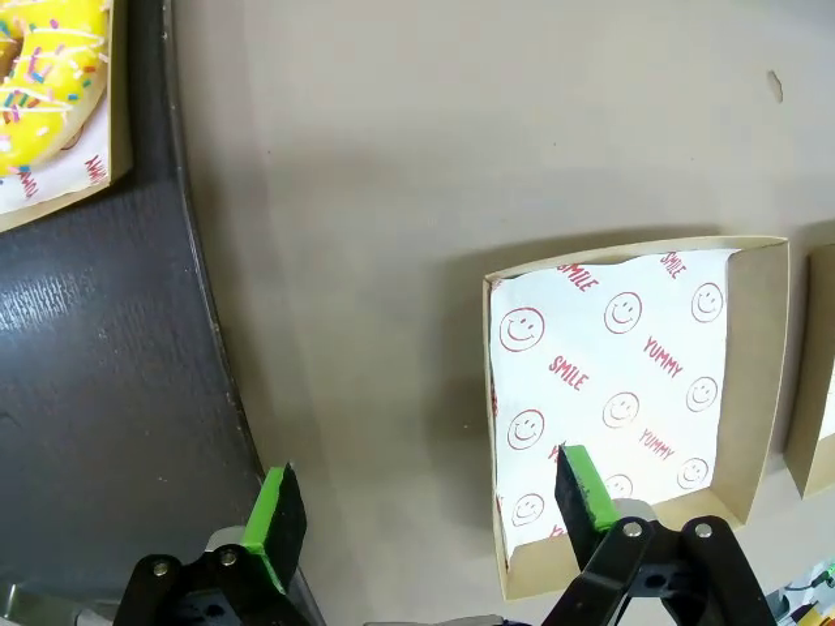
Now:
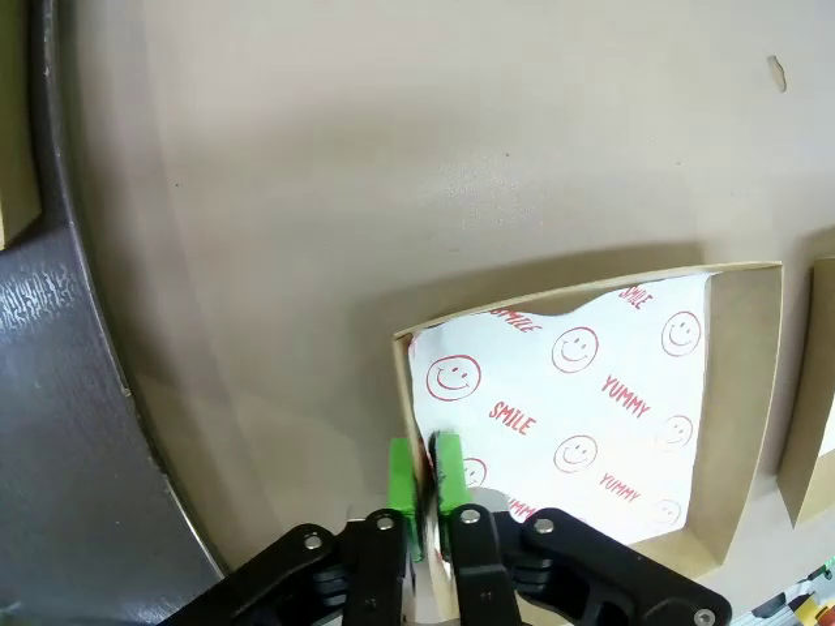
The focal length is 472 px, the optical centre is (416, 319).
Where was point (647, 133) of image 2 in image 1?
[671, 133]
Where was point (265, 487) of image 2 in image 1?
[327, 439]
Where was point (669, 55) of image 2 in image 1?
[688, 70]
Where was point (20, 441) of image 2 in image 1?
[71, 396]
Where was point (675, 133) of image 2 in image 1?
[693, 134]
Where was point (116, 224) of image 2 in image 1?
[210, 182]
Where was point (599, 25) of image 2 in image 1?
[632, 43]
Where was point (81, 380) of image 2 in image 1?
[153, 329]
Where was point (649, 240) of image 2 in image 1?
[673, 222]
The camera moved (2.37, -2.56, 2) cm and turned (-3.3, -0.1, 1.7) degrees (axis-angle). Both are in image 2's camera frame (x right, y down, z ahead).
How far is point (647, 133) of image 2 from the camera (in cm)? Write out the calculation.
In image 1: (671, 133)
Lens distortion: too large to triangulate
Estimated depth ≈ 13.9 cm
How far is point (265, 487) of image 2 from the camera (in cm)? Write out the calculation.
In image 1: (327, 439)
Lens distortion: too large to triangulate
Estimated depth ≈ 16.8 cm
